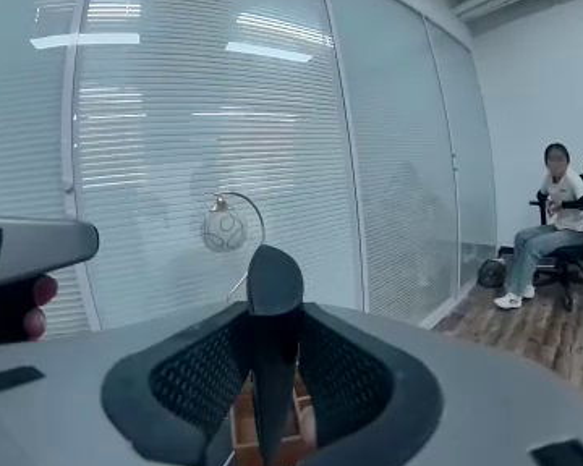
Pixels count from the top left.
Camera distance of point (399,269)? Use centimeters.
129.8

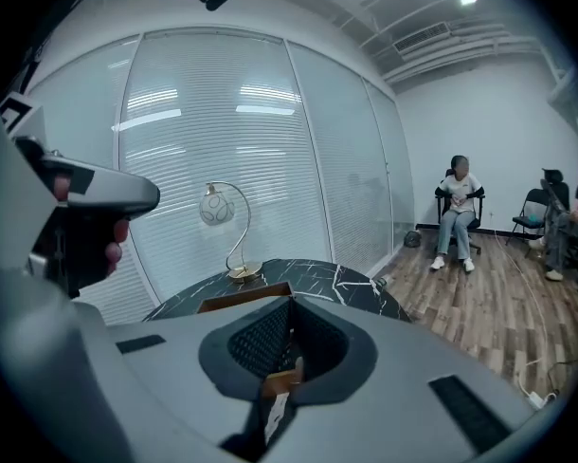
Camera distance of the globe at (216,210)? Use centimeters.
45.6

